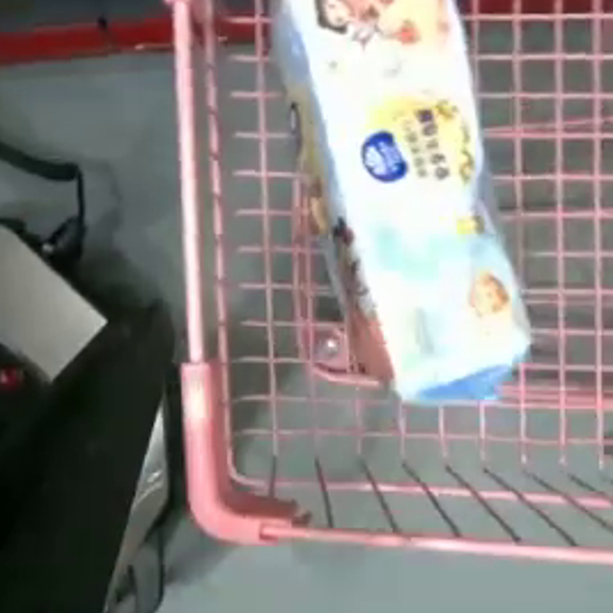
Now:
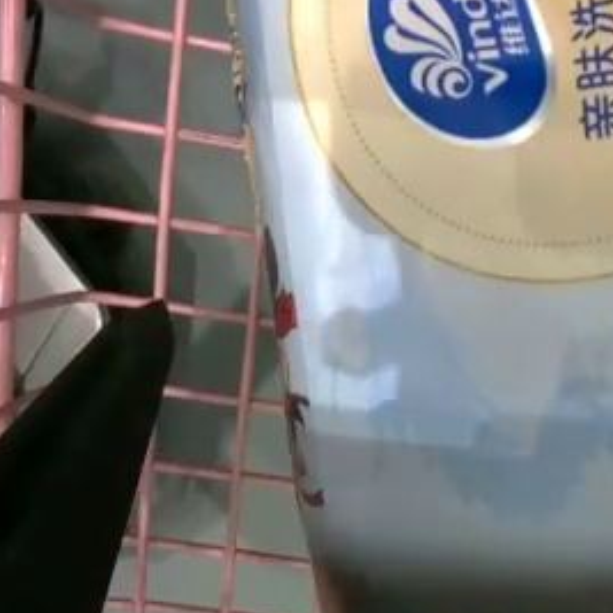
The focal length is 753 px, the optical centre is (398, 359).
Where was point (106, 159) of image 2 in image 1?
[123, 270]
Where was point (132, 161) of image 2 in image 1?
[140, 267]
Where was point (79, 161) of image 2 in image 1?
[105, 275]
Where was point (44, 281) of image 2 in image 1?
hidden
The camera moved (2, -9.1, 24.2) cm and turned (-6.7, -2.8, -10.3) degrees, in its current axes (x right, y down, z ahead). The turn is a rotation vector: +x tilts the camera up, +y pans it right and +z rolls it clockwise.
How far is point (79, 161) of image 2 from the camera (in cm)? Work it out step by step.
Match in image 1: (105, 275)
Lens distortion: small
Corrected for the turn = (105, 275) rotated by (6.7, 2.8, 10.3) degrees = (168, 138)
Shift in x = 168 - 79 = 89 px
Pixels from centre = 168 - 398 = -230 px
Depth = (focal length * move right - pixels from centre * move ahead) / shift = (753 * 2 - (-230) * 24.2) / 89 = (1506 - (-5566)) / 89 = 7072 / 89 = 79.5 cm
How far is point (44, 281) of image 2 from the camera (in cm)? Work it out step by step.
Match in image 1: hidden, so can't triangulate
Depth: about 60.6 cm
